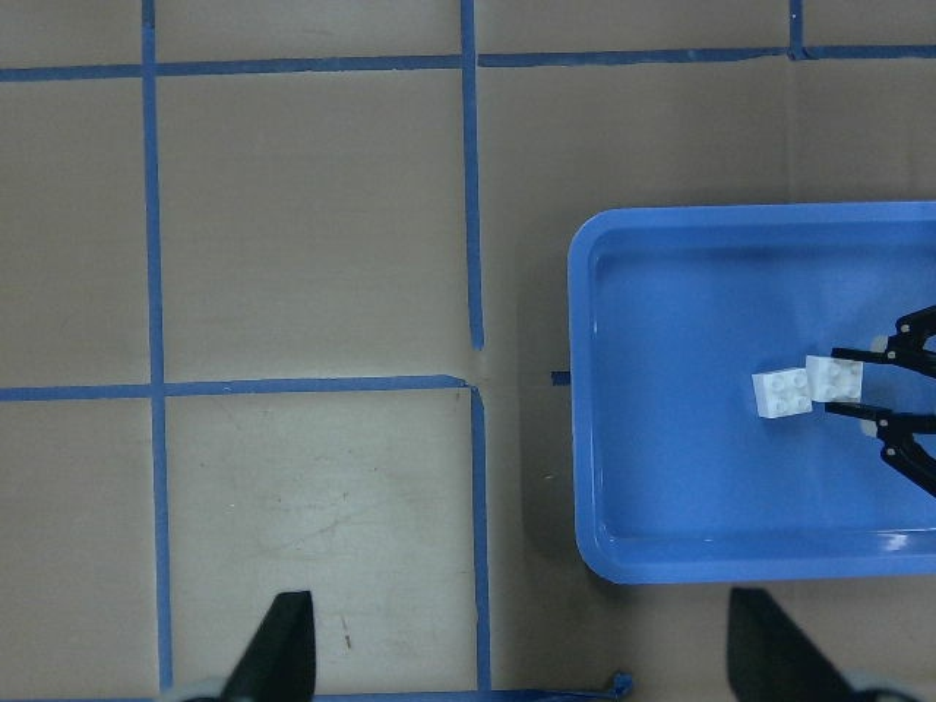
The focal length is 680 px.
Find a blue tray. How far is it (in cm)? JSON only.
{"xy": [693, 299], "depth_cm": 50.8}
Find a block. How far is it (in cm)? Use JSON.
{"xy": [781, 391], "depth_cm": 48.8}
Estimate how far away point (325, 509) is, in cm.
51.2
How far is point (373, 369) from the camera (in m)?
0.51
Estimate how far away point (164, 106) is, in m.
0.51
